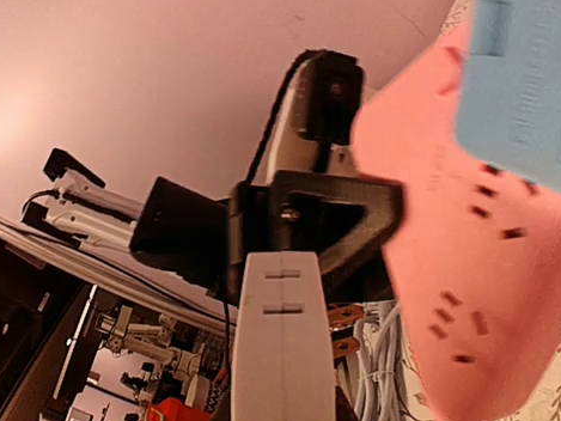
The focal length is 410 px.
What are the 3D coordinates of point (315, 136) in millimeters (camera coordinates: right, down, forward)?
(20, -42, 232)

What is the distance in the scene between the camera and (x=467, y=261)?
0.117 metres

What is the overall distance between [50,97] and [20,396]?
17.569ft

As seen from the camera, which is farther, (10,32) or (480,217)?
(10,32)

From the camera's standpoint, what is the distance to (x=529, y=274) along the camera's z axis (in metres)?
0.095

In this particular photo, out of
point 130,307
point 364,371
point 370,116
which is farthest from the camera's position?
point 130,307

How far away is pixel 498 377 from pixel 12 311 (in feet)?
18.960

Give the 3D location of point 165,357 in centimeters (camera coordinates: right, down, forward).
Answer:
(-40.0, 51.4, 132.8)

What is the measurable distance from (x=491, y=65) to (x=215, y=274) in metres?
0.229

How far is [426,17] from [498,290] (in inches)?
24.71

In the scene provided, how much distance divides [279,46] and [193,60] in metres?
0.141

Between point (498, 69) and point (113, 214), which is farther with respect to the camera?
point (113, 214)

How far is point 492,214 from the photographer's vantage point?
4.25 inches

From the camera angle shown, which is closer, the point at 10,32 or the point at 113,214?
the point at 113,214

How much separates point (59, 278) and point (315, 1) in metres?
0.817

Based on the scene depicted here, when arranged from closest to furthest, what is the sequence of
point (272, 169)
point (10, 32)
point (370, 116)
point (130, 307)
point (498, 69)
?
1. point (498, 69)
2. point (370, 116)
3. point (272, 169)
4. point (10, 32)
5. point (130, 307)

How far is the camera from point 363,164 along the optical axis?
0.178 meters

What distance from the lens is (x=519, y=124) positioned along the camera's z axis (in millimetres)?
81

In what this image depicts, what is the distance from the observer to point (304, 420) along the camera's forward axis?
0.204 feet

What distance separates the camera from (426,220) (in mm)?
136

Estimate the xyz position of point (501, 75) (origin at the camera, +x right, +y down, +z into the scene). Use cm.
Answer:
(5.4, -3.2, 8.5)

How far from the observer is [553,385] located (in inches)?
7.46

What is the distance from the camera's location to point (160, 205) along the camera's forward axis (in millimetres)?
260
